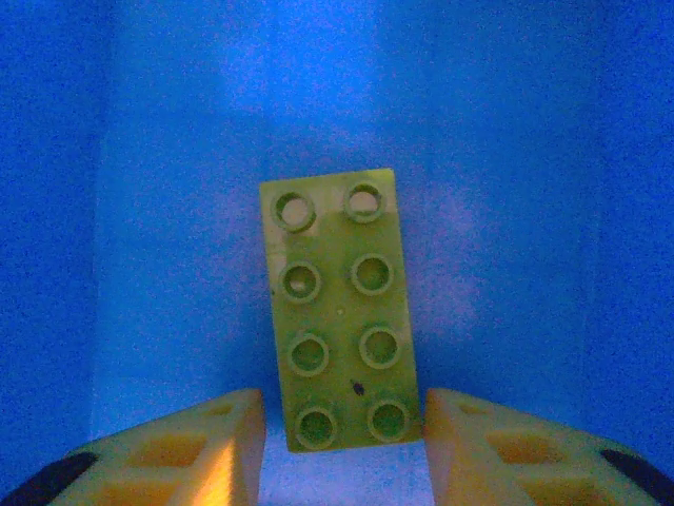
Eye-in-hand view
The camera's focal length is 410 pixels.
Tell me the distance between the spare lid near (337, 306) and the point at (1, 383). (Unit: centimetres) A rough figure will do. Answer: not visible
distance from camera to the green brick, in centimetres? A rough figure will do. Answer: approx. 9 cm
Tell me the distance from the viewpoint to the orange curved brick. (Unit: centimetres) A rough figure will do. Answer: not in frame
